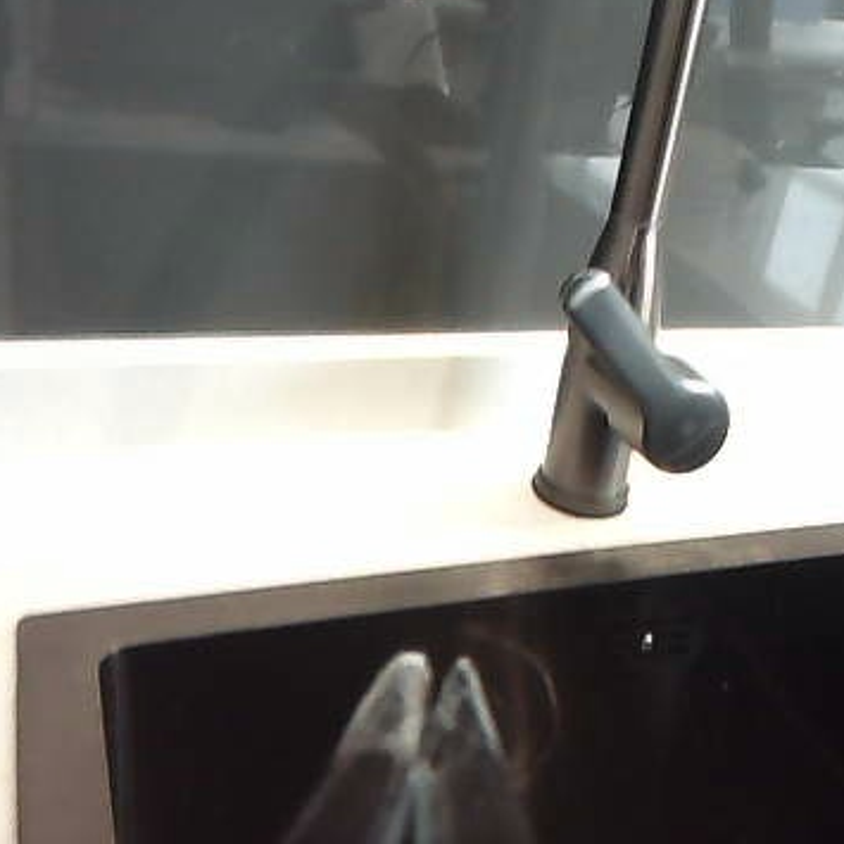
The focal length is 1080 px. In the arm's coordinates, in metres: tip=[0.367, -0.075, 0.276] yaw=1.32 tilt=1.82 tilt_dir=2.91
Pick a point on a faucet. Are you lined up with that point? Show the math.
Faucet: at (626, 398)
Where the gripper would land if lowered straight down: below the picture
Error right in the picture: about 0.055 m
Error up in the picture: about 0.332 m
Picture right, in the arm's axes = (cos(yaw), sin(yaw)) = (cos(1.32), sin(1.32)) = (0.248, 0.969)
Picture up, in the arm's axes = (-sin(yaw), cos(yaw)) = (-0.969, 0.248)
Move = error right * picture right + error up * picture up = 0.055 * (0.248, 0.969) + 0.332 * (-0.969, 0.248) = (-0.308, 0.136) m
Target = tip + move = (0.367, -0.075) + (-0.308, 0.136) = (0.059, 0.061) m
Distance to move = sqrt((-0.308)^2 + 0.136^2) = 0.337 m
Lined up (within 0.02 m)? 0.337 >= 0.02, so no
